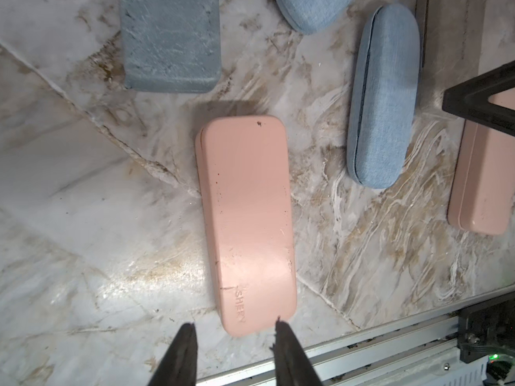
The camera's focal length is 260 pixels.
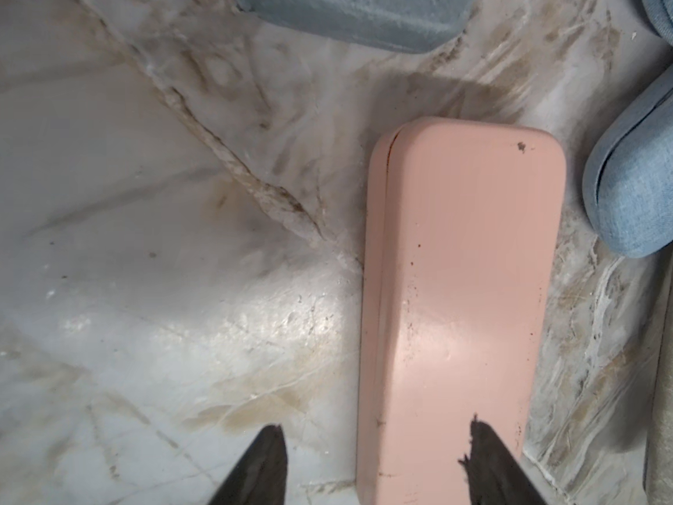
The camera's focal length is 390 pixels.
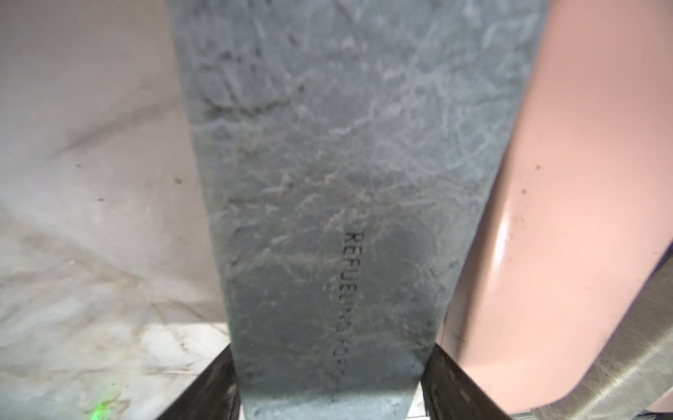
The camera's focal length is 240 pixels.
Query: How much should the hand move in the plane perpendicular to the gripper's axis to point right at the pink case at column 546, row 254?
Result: 6.3 centimeters to the right; 4.8 centimeters up
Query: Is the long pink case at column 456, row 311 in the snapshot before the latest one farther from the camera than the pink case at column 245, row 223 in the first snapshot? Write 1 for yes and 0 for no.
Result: 0
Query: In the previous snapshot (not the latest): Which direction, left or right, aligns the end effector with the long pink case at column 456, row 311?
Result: Right
